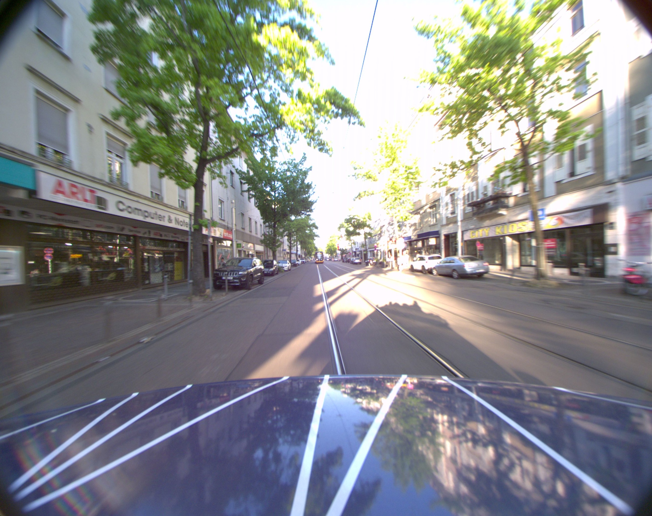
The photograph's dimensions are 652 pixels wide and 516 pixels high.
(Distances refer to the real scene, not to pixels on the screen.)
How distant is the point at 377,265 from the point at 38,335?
31757mm

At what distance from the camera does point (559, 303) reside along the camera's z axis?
24.7 ft

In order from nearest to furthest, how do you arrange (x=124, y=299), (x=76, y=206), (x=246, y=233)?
1. (x=76, y=206)
2. (x=124, y=299)
3. (x=246, y=233)

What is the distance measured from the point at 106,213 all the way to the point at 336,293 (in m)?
9.16

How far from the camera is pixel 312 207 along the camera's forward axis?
2624 cm

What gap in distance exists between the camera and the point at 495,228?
17.4 meters

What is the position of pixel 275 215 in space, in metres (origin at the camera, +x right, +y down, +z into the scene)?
(-6.01, -5.20, 26.33)

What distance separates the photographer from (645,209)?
9.64 meters

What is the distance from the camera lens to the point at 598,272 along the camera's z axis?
1259 cm

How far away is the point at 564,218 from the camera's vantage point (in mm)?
12533

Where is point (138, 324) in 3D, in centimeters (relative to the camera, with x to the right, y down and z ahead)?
(-524, 176, 635)

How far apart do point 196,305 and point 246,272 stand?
357cm

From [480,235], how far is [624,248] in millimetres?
8758

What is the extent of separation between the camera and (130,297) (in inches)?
410

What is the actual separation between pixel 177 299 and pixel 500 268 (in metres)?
20.8

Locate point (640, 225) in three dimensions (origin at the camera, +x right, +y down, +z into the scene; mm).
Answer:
(13437, -1508, 9837)

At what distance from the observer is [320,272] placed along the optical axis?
85.5ft

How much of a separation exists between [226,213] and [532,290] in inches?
956

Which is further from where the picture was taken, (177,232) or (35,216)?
(177,232)

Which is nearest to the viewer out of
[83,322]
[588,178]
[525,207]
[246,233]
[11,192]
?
[11,192]

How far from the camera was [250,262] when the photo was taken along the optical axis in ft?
44.7

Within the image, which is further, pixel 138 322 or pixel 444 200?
pixel 444 200

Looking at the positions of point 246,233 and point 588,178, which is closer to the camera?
point 588,178
